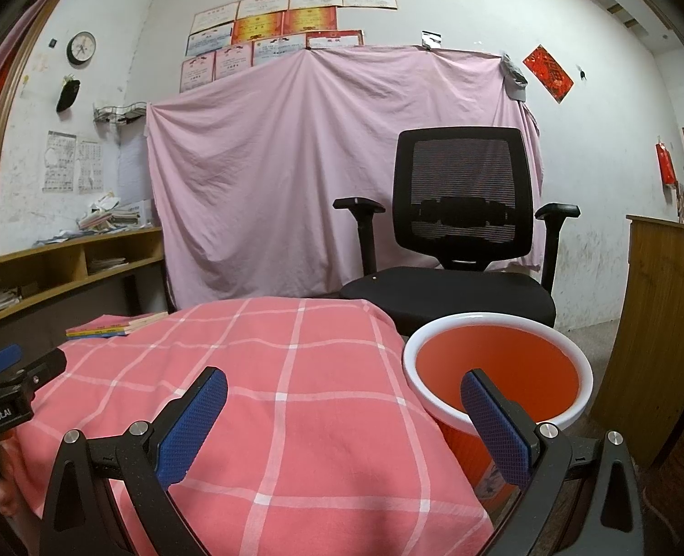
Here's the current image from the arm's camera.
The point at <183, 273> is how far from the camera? 44.8 inches
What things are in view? In view are a checked cloth, a bin, an office chair, a hanging pink sheet, a wall clock, wooden shelves, papers and certificates on the wall, and gripper jaws.
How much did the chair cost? I can't tell the chair's price from a photo.
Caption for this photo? A gripper faces a table with a checked cloth, with a bin and an office chair beyond it.
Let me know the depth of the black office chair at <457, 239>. 33.9 inches
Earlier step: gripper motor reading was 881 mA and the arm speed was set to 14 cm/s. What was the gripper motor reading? The gripper motor reading was 881 mA.
